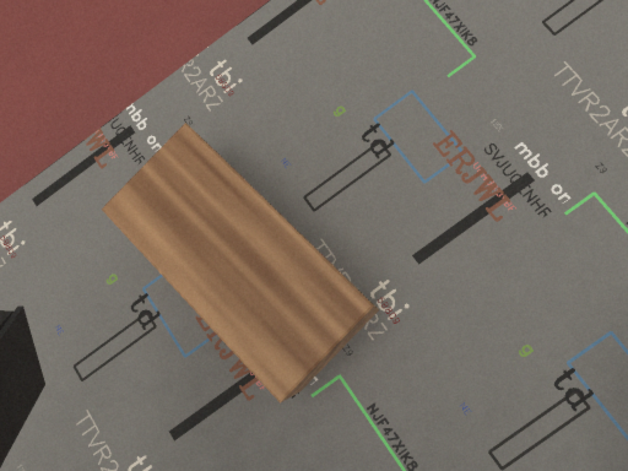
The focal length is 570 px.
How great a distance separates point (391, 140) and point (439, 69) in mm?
22

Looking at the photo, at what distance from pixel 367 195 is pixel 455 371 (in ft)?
0.154

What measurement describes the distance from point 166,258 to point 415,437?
70 mm

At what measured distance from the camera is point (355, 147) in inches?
5.73

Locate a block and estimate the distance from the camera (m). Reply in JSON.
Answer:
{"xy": [239, 264], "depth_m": 0.121}

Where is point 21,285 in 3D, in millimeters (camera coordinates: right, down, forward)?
(-79, 13, 154)

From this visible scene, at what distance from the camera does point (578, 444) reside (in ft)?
0.414

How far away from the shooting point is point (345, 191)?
0.473 feet

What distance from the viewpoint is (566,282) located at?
0.132 metres

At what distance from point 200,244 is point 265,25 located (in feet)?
0.223

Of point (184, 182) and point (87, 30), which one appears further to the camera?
point (87, 30)

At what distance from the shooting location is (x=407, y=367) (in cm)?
13.5

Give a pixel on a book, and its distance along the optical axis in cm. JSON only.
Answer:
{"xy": [407, 199], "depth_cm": 14.1}

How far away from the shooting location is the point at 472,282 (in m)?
0.135

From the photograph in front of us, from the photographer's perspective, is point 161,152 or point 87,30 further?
point 87,30

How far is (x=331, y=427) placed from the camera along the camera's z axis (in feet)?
0.444

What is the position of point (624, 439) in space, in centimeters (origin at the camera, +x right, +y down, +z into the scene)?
(6.8, 4.5, 12.5)

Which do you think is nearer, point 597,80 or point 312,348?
point 312,348

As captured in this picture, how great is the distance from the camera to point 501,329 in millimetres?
133
